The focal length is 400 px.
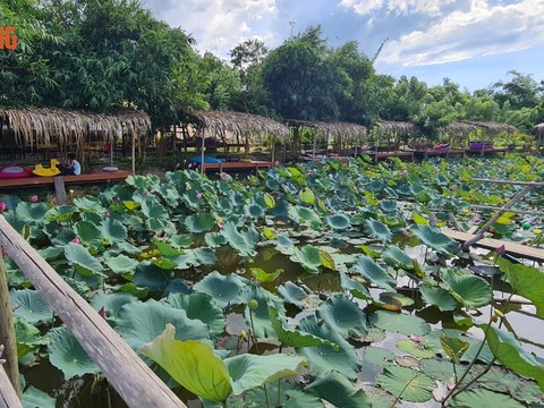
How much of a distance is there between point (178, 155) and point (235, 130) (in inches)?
92.0

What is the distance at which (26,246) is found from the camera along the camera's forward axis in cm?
101

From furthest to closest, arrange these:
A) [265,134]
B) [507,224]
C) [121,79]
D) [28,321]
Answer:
[265,134] → [121,79] → [507,224] → [28,321]

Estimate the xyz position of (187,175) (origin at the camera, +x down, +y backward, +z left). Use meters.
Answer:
(-0.63, -8.62, 1.86)

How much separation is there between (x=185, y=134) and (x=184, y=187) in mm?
5659

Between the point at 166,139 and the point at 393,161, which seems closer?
the point at 166,139

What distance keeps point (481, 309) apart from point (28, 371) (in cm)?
431

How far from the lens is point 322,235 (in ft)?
22.2

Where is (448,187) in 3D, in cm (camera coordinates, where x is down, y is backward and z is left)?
(-46, -1199, -478)

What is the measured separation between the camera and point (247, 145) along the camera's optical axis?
14427 millimetres

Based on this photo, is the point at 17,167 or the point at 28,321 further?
the point at 17,167

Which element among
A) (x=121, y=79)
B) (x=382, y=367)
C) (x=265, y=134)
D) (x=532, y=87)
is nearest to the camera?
(x=382, y=367)

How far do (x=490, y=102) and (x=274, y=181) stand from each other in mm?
28729

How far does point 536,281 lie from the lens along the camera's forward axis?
2.71m

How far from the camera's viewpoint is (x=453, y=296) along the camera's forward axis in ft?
13.3

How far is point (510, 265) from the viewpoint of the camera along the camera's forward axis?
269cm

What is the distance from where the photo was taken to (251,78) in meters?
18.1

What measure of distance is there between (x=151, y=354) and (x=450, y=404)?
2.53 m

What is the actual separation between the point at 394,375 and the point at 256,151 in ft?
50.0

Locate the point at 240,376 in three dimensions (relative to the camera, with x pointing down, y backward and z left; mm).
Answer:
(703, -1642, 133)

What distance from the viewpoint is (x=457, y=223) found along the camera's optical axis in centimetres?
718

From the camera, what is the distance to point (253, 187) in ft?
34.4

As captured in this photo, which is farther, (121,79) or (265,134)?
(265,134)
